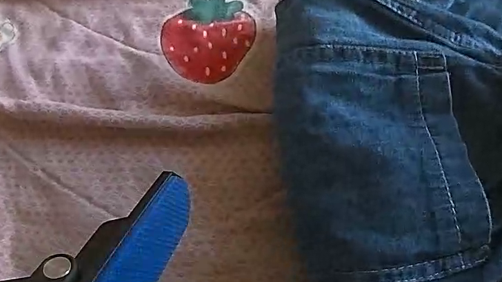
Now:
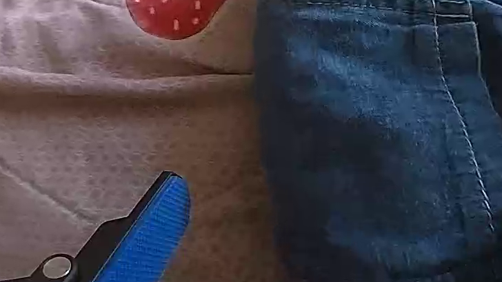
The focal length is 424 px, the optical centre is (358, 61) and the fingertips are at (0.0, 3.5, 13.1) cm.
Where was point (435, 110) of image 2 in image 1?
[416, 141]
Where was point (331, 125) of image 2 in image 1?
[336, 154]
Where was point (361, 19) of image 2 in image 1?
[360, 72]
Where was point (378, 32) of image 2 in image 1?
[373, 82]
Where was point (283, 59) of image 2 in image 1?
[300, 103]
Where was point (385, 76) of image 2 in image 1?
[378, 115]
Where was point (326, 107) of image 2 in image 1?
[333, 140]
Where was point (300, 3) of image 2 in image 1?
[312, 58]
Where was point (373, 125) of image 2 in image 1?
[368, 152]
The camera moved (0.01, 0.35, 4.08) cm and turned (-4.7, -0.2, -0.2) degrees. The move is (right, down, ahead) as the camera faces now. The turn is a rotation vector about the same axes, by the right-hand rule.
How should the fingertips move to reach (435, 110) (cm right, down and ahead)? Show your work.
Match in image 1: (416, 141)
Lens distortion: too large to triangulate
Estimated depth ~ 12.1 cm
Right of the camera = (x - centre x) * depth / focal length = (435 - 358) * 12.1 / 424 = 2.2 cm
Down from the camera = (y - centre y) * depth / focal length = (110 - 61) * 12.1 / 424 = 1.4 cm
Offset = (right, down, depth) - fingertips = (2.2, 1.4, 12.1) - (0.0, 3.5, 13.1) = (2.2, -2.1, -1.0) cm
Would the fingertips close on that exact spot? no
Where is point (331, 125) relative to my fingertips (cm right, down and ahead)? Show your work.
Match in image 1: (336, 154)
Lens distortion: small
With the camera's turn undone = (336, 154) rotated by (4.7, 0.2, 0.2) degrees = (338, 118)
Disparity in x = 338 - 331 = 7 px, too small to triangulate
Estimated depth ~ 11.5 cm
Right of the camera = (x - centre x) * depth / focal length = (331 - 358) * 11.5 / 424 = -0.7 cm
Down from the camera = (y - centre y) * depth / focal length = (125 - 61) * 11.5 / 424 = 1.7 cm
Offset = (right, down, depth) - fingertips = (-0.7, 1.7, 11.5) - (0.0, 3.5, 13.1) = (-0.7, -1.8, -1.6) cm
Would the fingertips close on that exact spot? no
